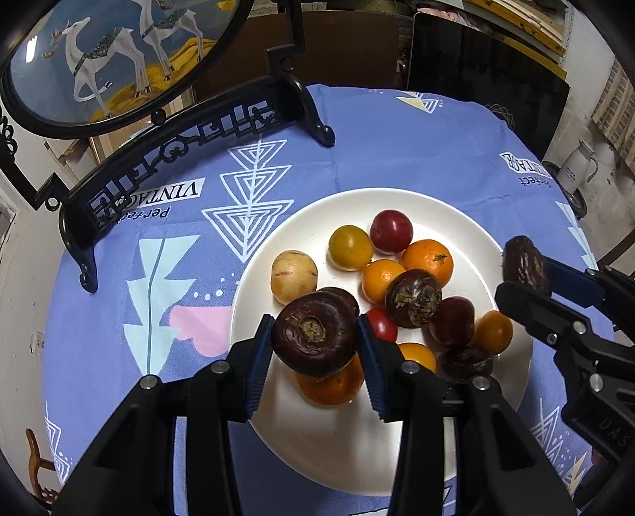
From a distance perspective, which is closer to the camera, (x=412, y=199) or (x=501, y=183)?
(x=412, y=199)

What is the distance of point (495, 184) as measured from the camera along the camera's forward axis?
25.6cm

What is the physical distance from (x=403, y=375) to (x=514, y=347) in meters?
0.172

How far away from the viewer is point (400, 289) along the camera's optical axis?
15.1 cm

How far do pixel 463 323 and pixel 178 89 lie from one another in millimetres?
350

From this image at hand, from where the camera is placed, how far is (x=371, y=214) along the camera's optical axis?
0.218 metres

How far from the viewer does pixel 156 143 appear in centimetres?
22.3

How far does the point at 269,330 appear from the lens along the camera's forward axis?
107 millimetres

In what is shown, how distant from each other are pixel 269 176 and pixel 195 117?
123 mm

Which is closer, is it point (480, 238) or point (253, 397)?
point (253, 397)

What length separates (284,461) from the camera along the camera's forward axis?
115 mm

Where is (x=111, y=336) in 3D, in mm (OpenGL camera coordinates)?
(-222, -84, -189)

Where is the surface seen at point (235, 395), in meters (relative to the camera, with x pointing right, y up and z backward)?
(-0.025, -0.043, -0.067)

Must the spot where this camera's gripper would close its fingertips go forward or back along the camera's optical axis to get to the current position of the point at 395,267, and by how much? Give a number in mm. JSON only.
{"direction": "forward", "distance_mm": 44}

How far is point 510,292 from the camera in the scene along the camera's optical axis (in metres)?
0.086

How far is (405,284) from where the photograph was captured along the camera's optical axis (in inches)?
5.95

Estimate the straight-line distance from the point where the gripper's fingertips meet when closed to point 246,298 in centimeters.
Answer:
6.5

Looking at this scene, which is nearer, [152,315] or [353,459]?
[353,459]

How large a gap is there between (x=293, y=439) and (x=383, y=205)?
0.208 meters

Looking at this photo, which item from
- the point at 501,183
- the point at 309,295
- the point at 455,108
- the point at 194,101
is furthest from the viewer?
the point at 194,101

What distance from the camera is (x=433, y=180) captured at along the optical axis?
0.266 meters

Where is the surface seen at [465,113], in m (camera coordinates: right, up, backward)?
(0.305, 0.296, -0.355)

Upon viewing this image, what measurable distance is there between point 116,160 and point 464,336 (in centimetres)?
39.1

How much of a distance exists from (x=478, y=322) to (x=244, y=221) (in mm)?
242

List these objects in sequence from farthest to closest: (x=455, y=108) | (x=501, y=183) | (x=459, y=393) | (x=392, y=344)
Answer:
(x=455, y=108), (x=501, y=183), (x=392, y=344), (x=459, y=393)

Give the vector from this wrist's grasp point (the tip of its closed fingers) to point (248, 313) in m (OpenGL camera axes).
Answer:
(-0.048, -0.004, -0.040)

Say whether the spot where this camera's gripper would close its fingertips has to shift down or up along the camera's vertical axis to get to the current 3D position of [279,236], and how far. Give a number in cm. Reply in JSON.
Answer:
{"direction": "up", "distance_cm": 5.4}
